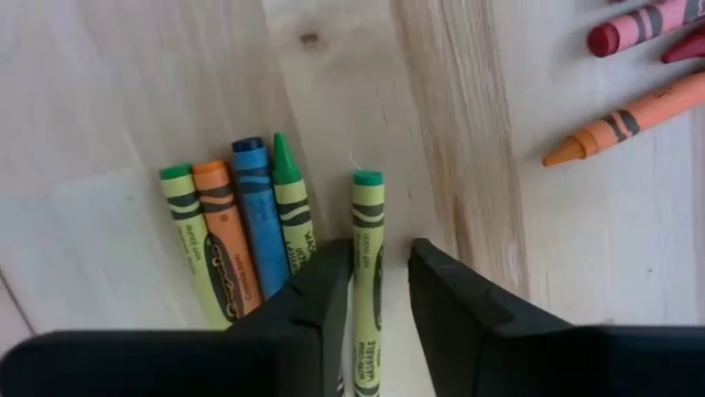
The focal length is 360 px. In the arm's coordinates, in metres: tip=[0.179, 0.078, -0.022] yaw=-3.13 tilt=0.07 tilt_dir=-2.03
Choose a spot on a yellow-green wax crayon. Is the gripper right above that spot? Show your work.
Yellow-green wax crayon: pixel (367, 237)
Spot straight below the gripper: (384, 258)
Offset right in the picture: about -0.007 m
Offset up in the picture: about 0.011 m
Picture right, in the arm's axes = (cos(yaw), sin(yaw)) = (cos(-3.13), sin(-3.13)) = (-1.000, -0.012)
Picture up, in the arm's axes = (-sin(yaw), cos(yaw)) = (0.012, -1.000)
Move = offset right * picture right + offset up * picture up = -0.007 * (-1.000, -0.012) + 0.011 * (0.012, -1.000) = (0.007, -0.011) m
Goal = tip + move = (0.179, 0.078) + (0.007, -0.011) = (0.186, 0.067) m
Distance to move = sqrt(0.007^2 + (-0.011)^2) = 0.013 m
Lined up (within 0.02 m)? 0.013 < 0.02, so yes
